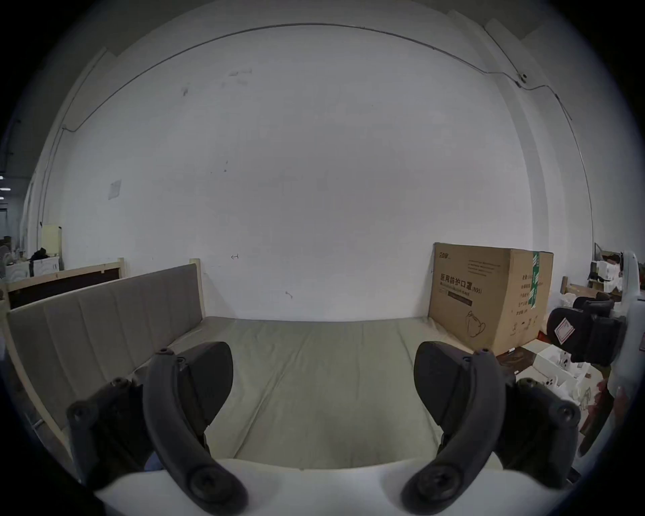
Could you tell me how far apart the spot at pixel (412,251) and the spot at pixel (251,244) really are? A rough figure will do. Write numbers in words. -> Ninety-eight centimetres
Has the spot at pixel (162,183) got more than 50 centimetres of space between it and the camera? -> Yes
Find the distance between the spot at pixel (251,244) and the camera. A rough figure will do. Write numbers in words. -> One hundred seven centimetres
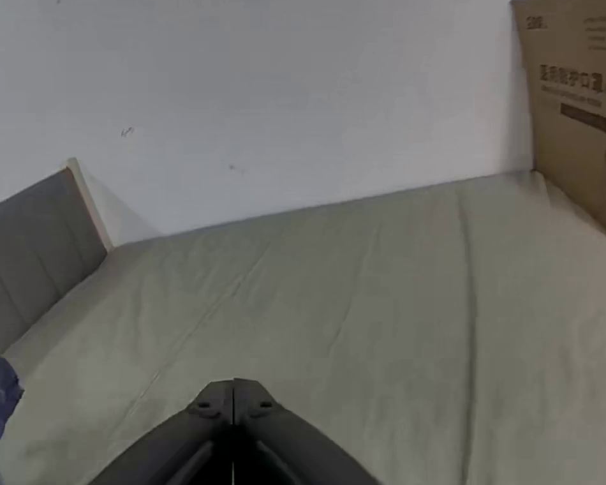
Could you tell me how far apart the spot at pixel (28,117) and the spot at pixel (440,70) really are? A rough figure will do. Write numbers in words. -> One hundred forty-four centimetres
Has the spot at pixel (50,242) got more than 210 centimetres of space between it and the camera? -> No
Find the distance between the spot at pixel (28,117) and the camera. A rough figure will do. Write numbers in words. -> One hundred five centimetres
